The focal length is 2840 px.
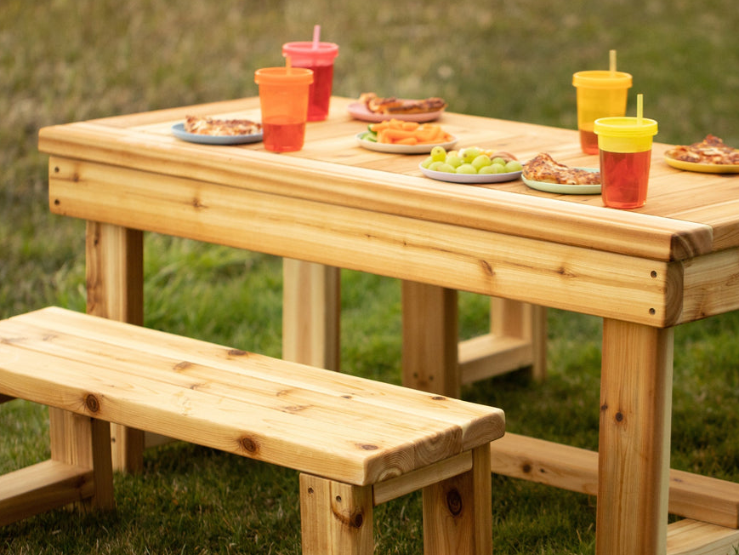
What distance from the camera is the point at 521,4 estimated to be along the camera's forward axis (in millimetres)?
20399

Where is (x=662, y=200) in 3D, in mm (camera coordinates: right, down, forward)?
(642, -168, 6217)

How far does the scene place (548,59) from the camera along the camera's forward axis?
60.0 ft

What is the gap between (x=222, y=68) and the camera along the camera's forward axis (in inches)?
658

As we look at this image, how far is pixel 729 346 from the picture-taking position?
9.97 metres

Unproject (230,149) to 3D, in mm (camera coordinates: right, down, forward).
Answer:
(-361, -332, 7372)

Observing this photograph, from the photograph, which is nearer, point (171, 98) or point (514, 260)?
point (514, 260)

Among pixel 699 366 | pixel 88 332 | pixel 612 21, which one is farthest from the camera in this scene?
pixel 612 21

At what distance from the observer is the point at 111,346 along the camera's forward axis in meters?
6.83

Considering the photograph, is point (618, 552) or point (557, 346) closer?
point (618, 552)

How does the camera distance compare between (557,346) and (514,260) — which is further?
(557,346)

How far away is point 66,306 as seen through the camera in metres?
10.8

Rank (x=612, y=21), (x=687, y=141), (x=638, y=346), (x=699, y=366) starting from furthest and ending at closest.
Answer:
(x=612, y=21) > (x=687, y=141) > (x=699, y=366) > (x=638, y=346)

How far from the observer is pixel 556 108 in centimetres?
1633

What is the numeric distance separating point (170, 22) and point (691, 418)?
9.62 metres

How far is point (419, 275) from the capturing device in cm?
652

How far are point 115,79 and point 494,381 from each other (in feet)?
21.6

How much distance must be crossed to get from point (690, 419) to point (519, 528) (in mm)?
1693

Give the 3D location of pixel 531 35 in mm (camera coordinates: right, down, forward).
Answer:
(1094, -1638, 19230)

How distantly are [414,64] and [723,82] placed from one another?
189cm

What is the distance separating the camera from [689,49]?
60.9 ft

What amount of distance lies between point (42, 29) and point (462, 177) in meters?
10.7

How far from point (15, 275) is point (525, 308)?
8.39 feet
